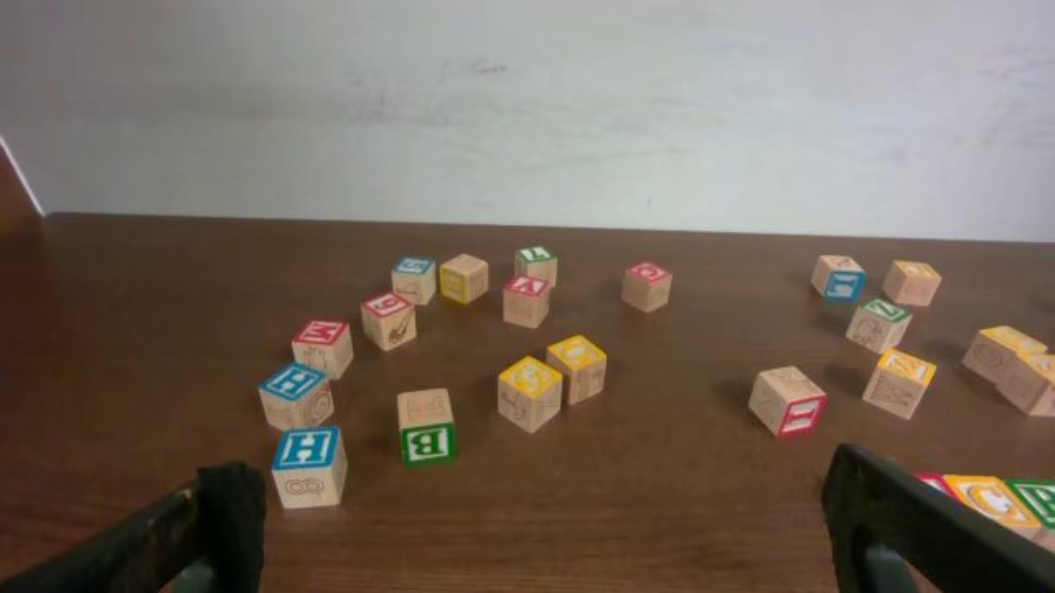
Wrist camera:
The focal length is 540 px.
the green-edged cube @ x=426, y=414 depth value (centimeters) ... 30.6
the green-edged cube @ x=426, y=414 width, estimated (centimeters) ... 2.9
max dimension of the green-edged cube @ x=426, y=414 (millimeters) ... 42
